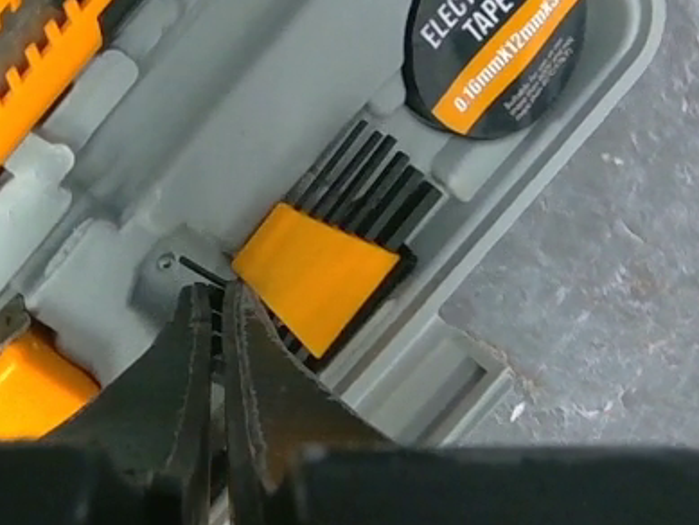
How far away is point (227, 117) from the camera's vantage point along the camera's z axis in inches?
5.48

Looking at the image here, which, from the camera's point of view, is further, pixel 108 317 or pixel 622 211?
pixel 622 211

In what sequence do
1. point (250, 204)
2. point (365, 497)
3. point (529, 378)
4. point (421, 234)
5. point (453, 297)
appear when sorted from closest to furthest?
point (365, 497) < point (250, 204) < point (421, 234) < point (453, 297) < point (529, 378)

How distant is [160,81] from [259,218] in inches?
1.27

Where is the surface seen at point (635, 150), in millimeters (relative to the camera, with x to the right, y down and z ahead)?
(73, -30, 213)

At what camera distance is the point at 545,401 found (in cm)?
23.5

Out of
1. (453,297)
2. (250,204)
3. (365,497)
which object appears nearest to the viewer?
(365,497)

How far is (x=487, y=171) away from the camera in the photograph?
0.560 ft

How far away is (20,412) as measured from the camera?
134 millimetres

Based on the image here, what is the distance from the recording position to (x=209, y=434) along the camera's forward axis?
8.0cm

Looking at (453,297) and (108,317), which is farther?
(453,297)

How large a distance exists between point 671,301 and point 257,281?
0.470 feet

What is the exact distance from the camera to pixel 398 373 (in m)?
0.179

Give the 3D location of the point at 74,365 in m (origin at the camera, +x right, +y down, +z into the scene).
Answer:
(-0.052, 0.020, 0.142)

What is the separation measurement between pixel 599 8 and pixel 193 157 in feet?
0.302

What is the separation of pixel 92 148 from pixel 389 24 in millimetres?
60

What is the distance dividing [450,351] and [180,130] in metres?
0.085

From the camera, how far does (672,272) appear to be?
0.237 m

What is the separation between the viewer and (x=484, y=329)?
214mm

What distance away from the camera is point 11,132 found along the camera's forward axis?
0.380 feet

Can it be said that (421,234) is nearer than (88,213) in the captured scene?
No

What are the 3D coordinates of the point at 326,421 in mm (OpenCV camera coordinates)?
(-3, 17, 85)

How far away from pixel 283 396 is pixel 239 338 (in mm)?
22
